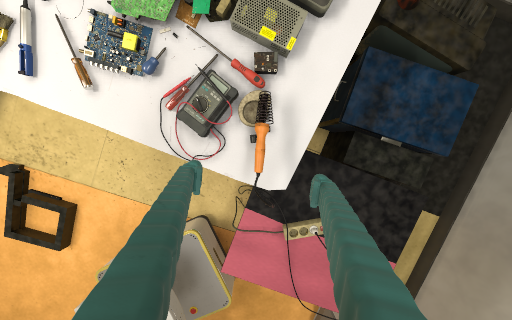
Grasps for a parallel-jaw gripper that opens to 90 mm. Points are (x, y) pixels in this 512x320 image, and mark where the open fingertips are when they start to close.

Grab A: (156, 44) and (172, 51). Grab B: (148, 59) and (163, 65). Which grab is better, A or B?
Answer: B

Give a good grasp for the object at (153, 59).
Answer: [[145, 58], [164, 70]]

